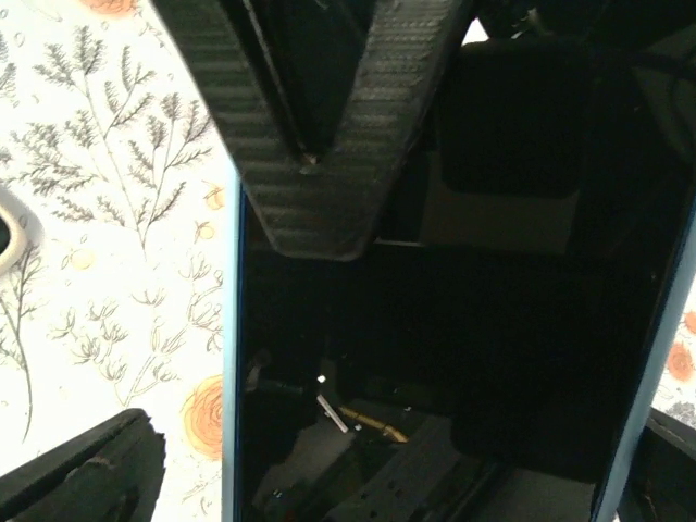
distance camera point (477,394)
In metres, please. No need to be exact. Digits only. 0.08
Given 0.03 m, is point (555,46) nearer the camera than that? no
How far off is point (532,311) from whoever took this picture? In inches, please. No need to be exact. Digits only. 3
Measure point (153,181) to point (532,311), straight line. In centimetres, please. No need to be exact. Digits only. 21
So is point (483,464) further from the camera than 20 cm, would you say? no
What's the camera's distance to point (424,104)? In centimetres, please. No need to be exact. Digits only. 6
